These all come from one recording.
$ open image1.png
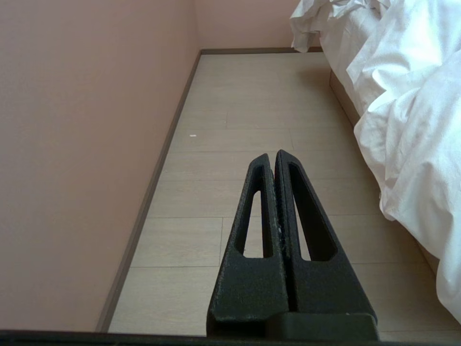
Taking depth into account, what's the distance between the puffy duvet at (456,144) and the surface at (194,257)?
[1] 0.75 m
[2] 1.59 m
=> 1
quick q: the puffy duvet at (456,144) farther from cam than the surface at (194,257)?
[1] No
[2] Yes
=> 1
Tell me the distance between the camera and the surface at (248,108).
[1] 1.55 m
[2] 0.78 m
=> 1
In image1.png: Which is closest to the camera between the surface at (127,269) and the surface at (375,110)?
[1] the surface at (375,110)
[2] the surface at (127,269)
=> 1
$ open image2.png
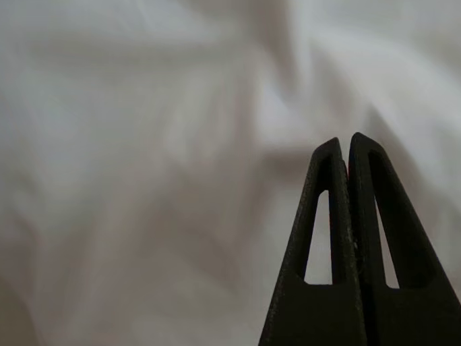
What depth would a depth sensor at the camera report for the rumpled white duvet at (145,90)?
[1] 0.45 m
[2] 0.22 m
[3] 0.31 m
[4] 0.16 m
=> 4
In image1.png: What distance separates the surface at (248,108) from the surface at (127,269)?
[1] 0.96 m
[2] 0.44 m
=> 1
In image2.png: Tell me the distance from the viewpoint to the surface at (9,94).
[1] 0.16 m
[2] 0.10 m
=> 1
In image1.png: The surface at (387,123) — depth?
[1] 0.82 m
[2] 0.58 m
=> 2
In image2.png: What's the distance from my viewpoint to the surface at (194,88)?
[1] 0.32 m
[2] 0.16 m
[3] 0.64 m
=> 2
